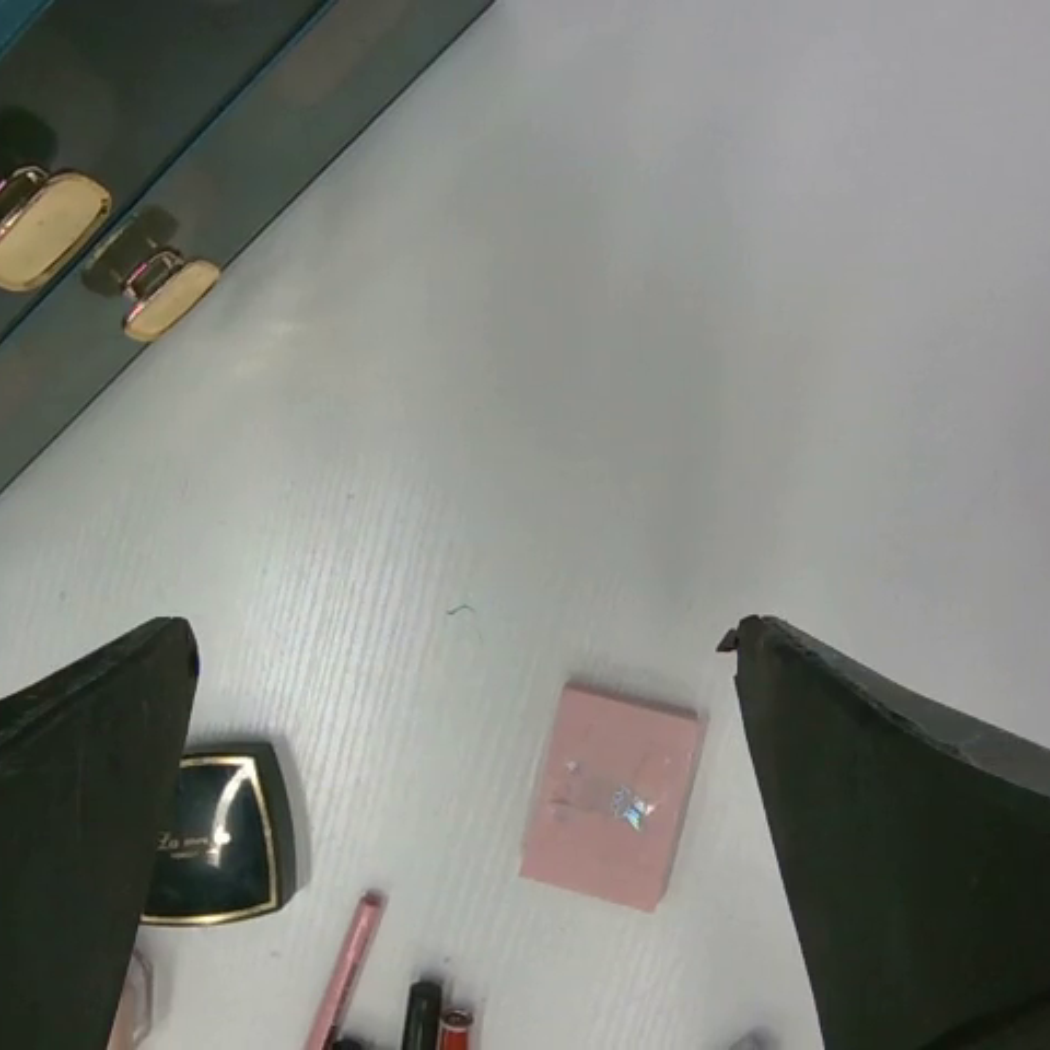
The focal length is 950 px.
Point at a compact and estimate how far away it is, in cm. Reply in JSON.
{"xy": [226, 843], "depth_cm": 36.1}
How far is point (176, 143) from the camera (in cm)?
28.4
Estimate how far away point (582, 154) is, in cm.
35.7
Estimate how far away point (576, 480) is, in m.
0.358
